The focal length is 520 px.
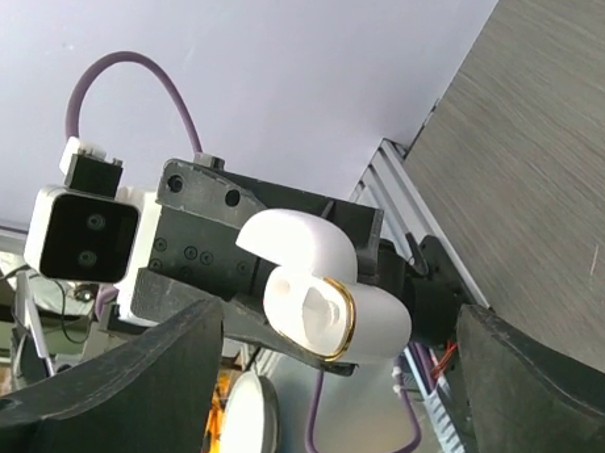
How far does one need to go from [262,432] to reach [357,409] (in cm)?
19.8

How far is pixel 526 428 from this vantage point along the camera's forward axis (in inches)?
3.18

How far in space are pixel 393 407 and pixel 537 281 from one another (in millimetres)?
228

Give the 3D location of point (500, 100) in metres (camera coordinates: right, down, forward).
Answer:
(0.203, -0.129, 0.516)

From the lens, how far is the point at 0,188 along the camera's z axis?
2.283ft

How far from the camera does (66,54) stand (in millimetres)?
607

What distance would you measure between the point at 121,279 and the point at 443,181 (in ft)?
1.342

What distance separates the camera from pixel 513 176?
1.551 feet

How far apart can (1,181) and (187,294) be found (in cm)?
57.7

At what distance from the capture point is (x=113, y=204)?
0.251 meters

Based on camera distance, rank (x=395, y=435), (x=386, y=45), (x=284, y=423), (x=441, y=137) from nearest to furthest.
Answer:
(x=395, y=435) < (x=441, y=137) < (x=386, y=45) < (x=284, y=423)

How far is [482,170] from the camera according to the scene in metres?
0.518

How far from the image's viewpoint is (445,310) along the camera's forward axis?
462 mm

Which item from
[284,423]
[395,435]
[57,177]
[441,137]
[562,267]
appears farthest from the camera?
[284,423]

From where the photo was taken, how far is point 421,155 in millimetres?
630

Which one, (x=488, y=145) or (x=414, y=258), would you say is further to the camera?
(x=414, y=258)

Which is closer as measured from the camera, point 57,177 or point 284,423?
point 57,177

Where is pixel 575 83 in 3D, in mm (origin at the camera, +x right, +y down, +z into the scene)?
(235, -124, 429)

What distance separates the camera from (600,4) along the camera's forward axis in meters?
0.424

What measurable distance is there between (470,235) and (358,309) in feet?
1.312

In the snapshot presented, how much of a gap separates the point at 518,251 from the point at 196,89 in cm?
42.7

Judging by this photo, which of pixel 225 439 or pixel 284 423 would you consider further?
pixel 225 439

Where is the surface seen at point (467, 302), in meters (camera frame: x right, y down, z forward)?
(0.157, 0.073, 0.476)
